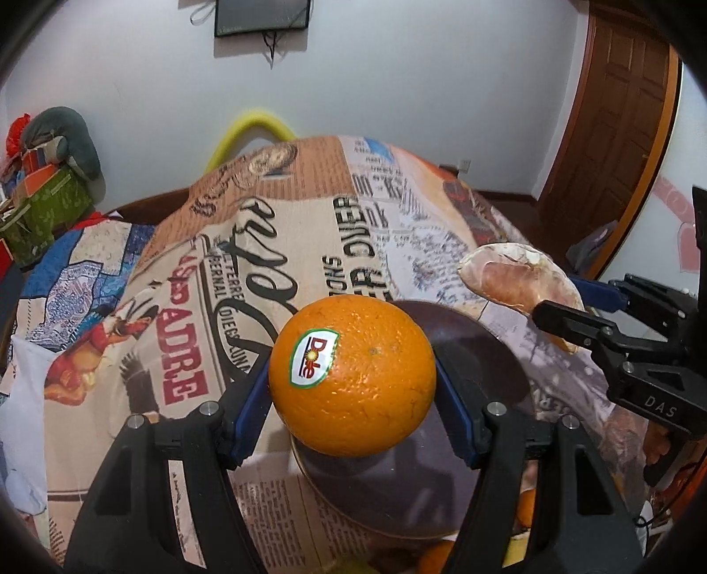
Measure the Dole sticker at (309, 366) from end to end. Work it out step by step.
Real size ≈ 2.0 cm
Edges: (303, 388), (321, 329)
Apparent size = √((321 − 303)² + (388 − 329)²) = 62 px
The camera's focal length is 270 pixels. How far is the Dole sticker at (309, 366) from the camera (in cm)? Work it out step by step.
Depth = focal length × real size ÷ apparent size = 270 × 2.0 ÷ 62 = 8.7 cm
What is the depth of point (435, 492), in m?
0.141
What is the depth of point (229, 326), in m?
0.233
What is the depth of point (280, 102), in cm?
101.1
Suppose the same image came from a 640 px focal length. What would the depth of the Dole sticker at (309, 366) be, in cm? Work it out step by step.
Depth = focal length × real size ÷ apparent size = 640 × 2.0 ÷ 62 = 20.6 cm
